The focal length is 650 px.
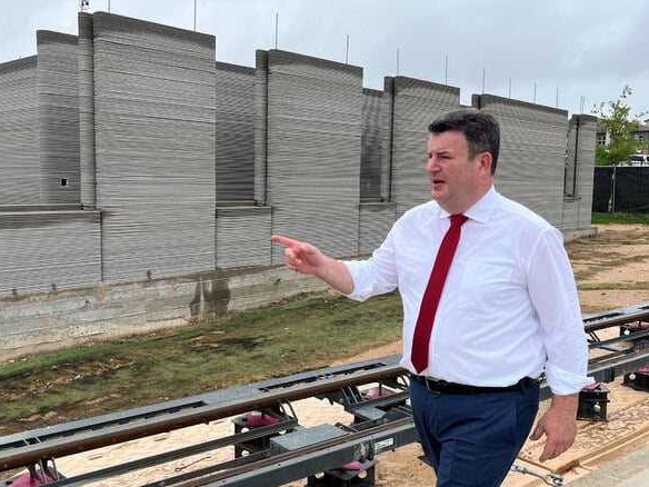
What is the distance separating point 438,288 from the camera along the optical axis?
2520 millimetres

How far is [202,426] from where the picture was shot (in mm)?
5811

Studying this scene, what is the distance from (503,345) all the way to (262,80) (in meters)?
10.8

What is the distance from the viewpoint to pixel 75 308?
967 centimetres

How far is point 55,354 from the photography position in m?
9.21

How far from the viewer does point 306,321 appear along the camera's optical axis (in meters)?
11.5

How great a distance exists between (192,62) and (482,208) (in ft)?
30.9

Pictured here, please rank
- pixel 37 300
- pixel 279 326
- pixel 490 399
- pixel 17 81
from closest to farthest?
pixel 490 399
pixel 37 300
pixel 279 326
pixel 17 81

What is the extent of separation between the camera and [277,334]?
34.7ft

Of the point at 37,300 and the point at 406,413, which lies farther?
the point at 37,300

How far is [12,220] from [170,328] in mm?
3202

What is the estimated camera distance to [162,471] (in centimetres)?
470

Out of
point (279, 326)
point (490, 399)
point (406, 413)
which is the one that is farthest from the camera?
point (279, 326)

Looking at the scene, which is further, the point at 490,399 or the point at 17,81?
the point at 17,81

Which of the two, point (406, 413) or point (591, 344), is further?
point (591, 344)

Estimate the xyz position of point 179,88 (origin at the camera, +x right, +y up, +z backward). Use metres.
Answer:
(-2.44, 2.61, -10.85)

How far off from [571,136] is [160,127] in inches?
773

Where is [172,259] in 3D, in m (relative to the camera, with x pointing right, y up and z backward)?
(-2.59, -0.28, -11.00)

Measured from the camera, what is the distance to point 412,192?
1650cm

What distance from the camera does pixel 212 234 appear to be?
38.1 feet

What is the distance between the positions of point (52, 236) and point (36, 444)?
637 centimetres

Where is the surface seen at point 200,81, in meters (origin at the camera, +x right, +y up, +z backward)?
(-2.14, 2.80, -11.16)

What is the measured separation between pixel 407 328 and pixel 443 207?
51 centimetres
